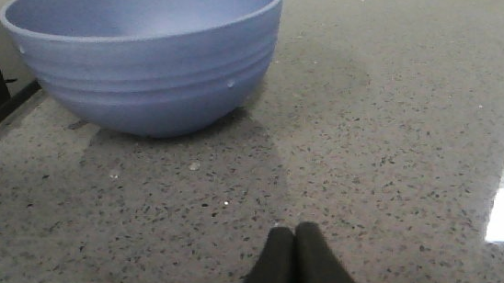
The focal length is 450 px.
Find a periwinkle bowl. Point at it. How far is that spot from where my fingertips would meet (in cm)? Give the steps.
Where the fingertips would meet: at (298, 258), depth ≈ 11.7 cm
Periwinkle bowl: at (146, 50), depth ≈ 19.5 cm
Ahead = object depth - fingertip depth = 19.5 - 11.7 = 7.8 cm
Right of the fingertips ≈ -6.5 cm
Down from the fingertips ≈ -6.9 cm
Total distance = sqrt(ahead^2 + right^2 + down^2) = sqrt(7.8^2 + (-6.5)^2 + (-6.9)^2) = 12.3 cm
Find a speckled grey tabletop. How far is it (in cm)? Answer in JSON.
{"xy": [403, 128], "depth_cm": 27.2}
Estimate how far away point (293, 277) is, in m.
0.089
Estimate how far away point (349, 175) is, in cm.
23.2
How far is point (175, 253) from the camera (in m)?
0.187
